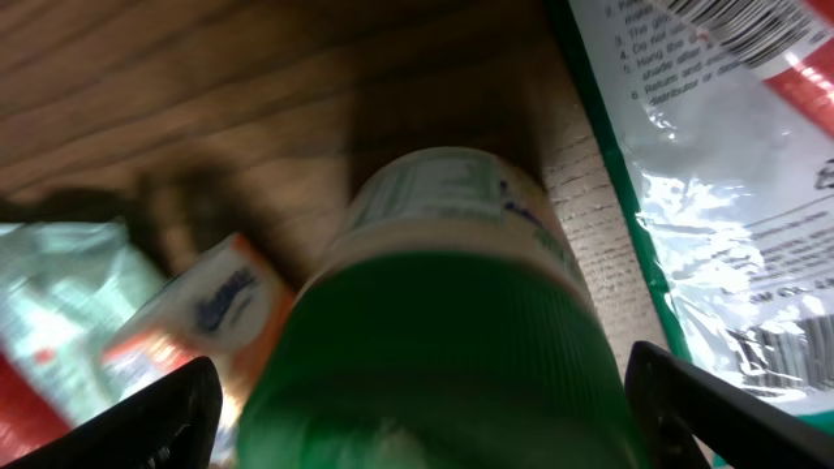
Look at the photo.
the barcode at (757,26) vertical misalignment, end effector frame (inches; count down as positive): -2.9
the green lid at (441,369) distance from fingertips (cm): 4.2
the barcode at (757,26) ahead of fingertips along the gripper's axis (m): 0.021
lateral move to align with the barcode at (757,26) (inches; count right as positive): 2.7
